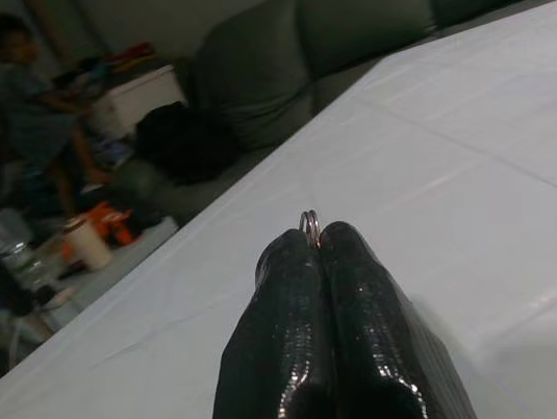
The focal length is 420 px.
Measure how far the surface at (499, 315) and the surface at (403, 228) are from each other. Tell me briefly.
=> About 9.0 cm, straight-line.
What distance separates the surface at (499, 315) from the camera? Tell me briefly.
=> It's about 15.8 cm away.
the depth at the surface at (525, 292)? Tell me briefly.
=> I'd say 16.3 cm.
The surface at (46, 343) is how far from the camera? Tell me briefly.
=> Estimated at 28.6 cm.
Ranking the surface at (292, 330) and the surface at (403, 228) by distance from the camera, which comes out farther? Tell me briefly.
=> I think the surface at (403, 228).
